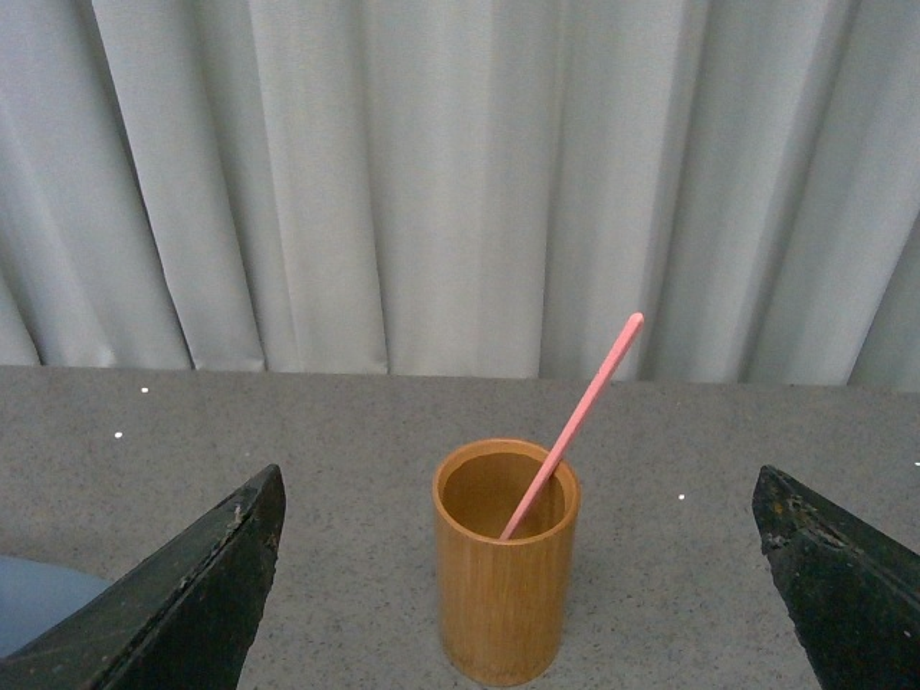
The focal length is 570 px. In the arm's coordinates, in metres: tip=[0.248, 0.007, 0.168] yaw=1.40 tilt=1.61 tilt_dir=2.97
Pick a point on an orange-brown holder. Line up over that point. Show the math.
Orange-brown holder: at (506, 577)
Going straight down, the gripper lands: below the picture
Error right in the picture ≈ 0.010 m
Error up in the picture ≈ 0.129 m
Picture right, in the arm's axes = (cos(yaw), sin(yaw)) = (cos(1.40), sin(1.40)) = (0.170, 0.985)
Picture up, in the arm's axes = (-sin(yaw), cos(yaw)) = (-0.985, 0.170)
Move = error right · picture right + error up · picture up = 0.010 · (0.170, 0.985) + 0.129 · (-0.985, 0.170) = (-0.125, 0.032) m
Goal = tip + move = (0.248, 0.007) + (-0.125, 0.032) = (0.123, 0.039) m
Length of the move = √((-0.125)² + 0.032²) = 0.129 m
Already lined up (within 0.02 m)? 0.129 ≥ 0.02, so no
